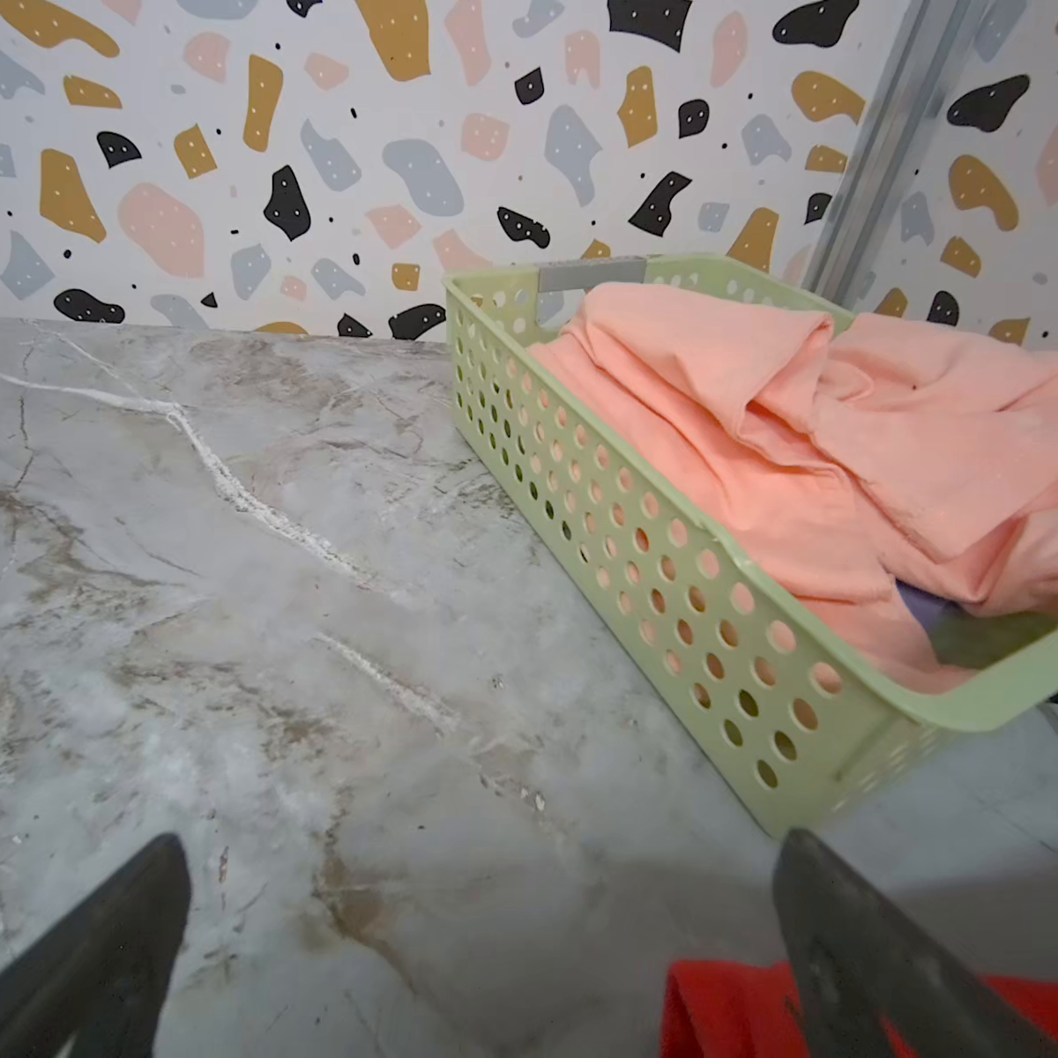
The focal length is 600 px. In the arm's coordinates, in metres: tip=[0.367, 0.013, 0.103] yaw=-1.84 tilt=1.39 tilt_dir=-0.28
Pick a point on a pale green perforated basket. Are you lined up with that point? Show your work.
Pale green perforated basket: pixel (805, 725)
Spot straight below the gripper: (451, 1046)
Offset right in the image ~ 0.095 m
Offset up in the image ~ 0.056 m
Image right, in the arm's axes = (cos(yaw), sin(yaw)) = (cos(-1.84), sin(-1.84)) = (-0.266, -0.964)
Image up, in the arm's axes = (-sin(yaw), cos(yaw)) = (0.964, -0.266)
Move = offset right * image right + offset up * image up = 0.095 * (-0.266, -0.964) + 0.056 * (0.964, -0.266) = (0.029, -0.106) m
Goal = tip + move = (0.367, 0.013) + (0.029, -0.106) = (0.396, -0.093) m
Distance to move = sqrt(0.029**2 + (-0.106)**2) = 0.110 m
Lined up (within 0.02 m)? 0.110 >= 0.02, so no
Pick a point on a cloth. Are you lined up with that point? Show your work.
Cloth: pixel (964, 465)
Spot straight below the gripper: (451, 1046)
Offset right in the image ~ 0.202 m
Offset up in the image ~ 0.164 m
Image right, in the arm's axes = (cos(yaw), sin(yaw)) = (cos(-1.84), sin(-1.84)) = (-0.266, -0.964)
Image up, in the arm's axes = (-sin(yaw), cos(yaw)) = (0.964, -0.266)
Move = offset right * image right + offset up * image up = 0.202 * (-0.266, -0.964) + 0.164 * (0.964, -0.266) = (0.104, -0.238) m
Goal = tip + move = (0.367, 0.013) + (0.104, -0.238) = (0.471, -0.225) m
Distance to move = sqrt(0.104**2 + (-0.238)**2) = 0.260 m
Lined up (within 0.02 m)? 0.260 >= 0.02, so no
